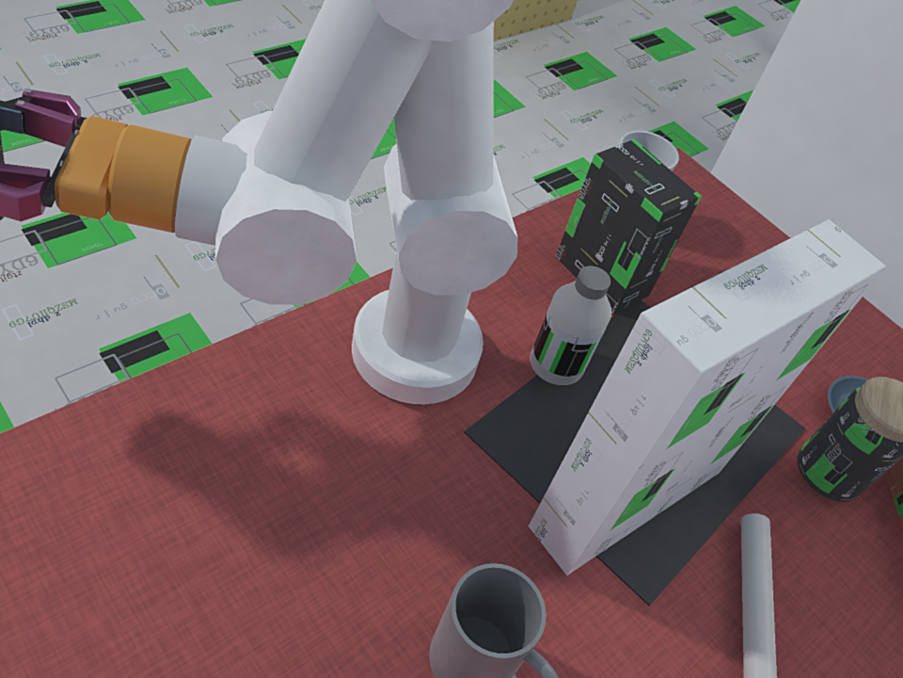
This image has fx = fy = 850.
**Question:** What's the depth of the jar at pixel <856, 442> in this frame?
**Answer:** approx. 0.761 m

**Question:** What distance separates the box at pixel <698, 387> from the camera?
**Answer:** approx. 0.524 m

**Question:** Estimate how far the bottle at pixel <572, 328> lies from the box at pixel <698, 387> in the physical scene.
**Answer:** approx. 0.270 m

**Question:** In terms of distance from the camera, does pixel <619, 513> exceed the bottle at pixel <572, 328>?
**Answer:** no

